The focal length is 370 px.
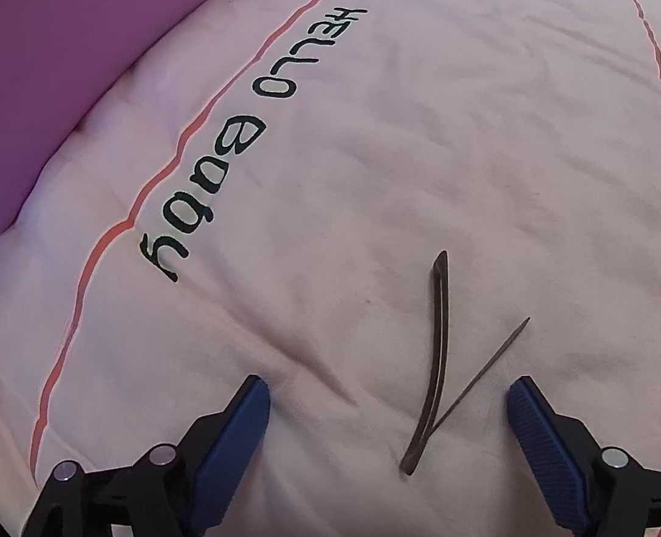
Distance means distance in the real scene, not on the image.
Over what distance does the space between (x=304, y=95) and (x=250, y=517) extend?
6.82 inches

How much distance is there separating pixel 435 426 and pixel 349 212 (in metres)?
0.08

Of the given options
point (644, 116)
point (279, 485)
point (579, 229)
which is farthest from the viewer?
point (644, 116)

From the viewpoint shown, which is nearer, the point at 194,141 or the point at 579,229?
the point at 579,229

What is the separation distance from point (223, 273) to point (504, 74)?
0.543ft

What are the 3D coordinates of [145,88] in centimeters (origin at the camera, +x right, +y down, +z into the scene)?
(-11.4, -10.6, 18.4)

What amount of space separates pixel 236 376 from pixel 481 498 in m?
0.09

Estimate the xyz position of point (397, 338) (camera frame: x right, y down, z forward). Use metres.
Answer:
(0.021, 0.022, 0.116)

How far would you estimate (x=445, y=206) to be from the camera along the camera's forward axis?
133 mm

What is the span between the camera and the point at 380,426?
105mm

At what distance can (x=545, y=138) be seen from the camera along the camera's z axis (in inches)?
5.56

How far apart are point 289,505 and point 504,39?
0.25 m

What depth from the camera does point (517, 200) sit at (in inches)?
5.14

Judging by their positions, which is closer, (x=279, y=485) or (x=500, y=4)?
(x=279, y=485)

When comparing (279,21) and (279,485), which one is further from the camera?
(279,21)

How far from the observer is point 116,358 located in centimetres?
12.1

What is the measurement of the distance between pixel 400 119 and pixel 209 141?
86mm

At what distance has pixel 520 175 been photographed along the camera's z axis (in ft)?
0.44

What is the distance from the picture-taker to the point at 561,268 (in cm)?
11.8

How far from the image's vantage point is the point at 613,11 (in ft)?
0.63

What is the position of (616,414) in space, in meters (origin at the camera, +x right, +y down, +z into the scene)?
(0.097, 0.051, 0.093)

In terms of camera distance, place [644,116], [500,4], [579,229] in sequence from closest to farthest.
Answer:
[579,229], [644,116], [500,4]

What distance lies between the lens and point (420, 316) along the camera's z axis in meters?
0.12
